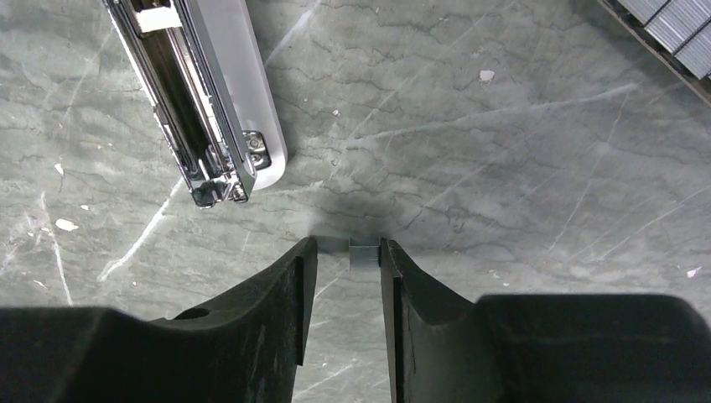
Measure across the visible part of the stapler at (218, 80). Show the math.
True size ≈ 3.2 cm
Edge pixels: (153, 110), (261, 61)
Size in pixels = √((261 - 153)² + (110 - 61)²) = 119 px
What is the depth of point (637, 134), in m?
0.12
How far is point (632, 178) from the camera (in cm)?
13.1
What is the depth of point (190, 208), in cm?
14.3
